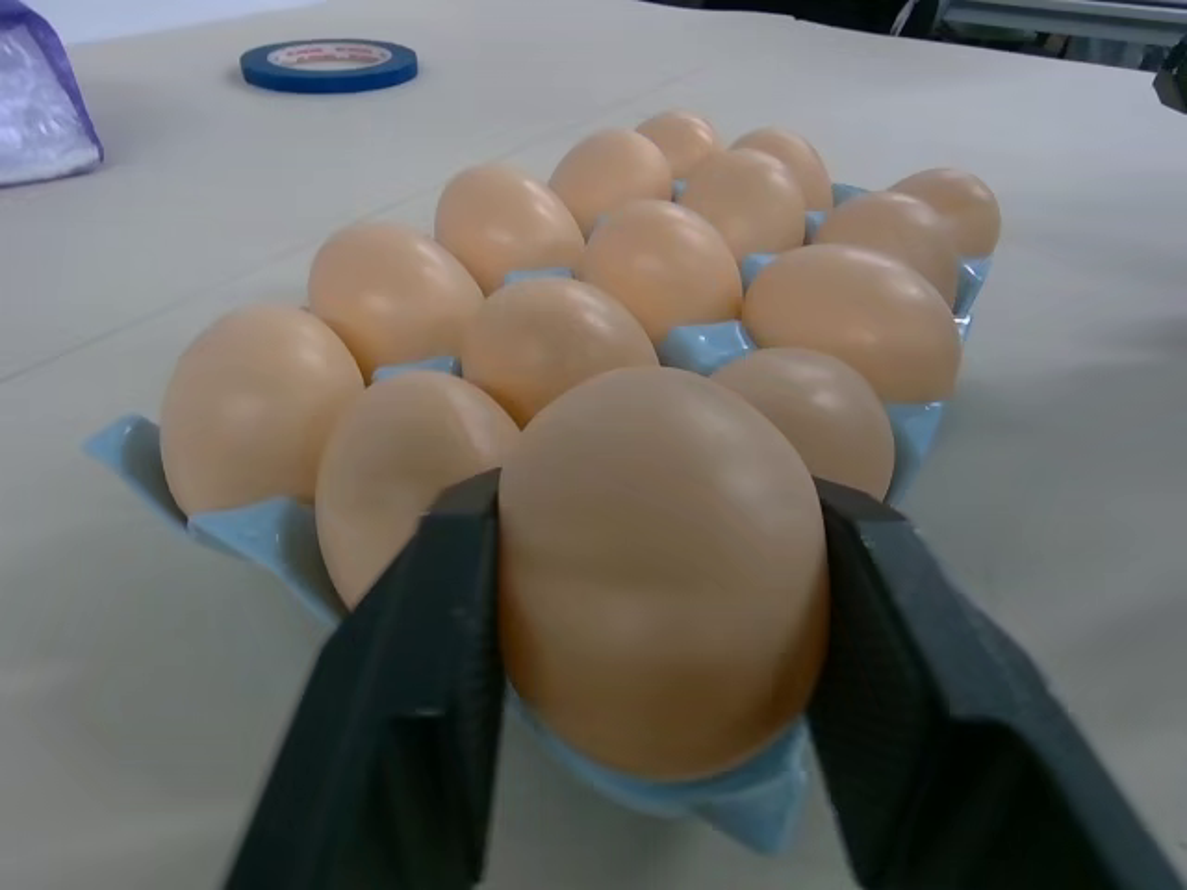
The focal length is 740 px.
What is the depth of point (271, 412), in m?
0.128
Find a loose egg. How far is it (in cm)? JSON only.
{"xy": [659, 557], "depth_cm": 7.4}
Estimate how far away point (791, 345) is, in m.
0.161
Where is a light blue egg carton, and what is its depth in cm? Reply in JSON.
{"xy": [240, 531], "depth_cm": 12.2}
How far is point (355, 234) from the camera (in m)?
0.163
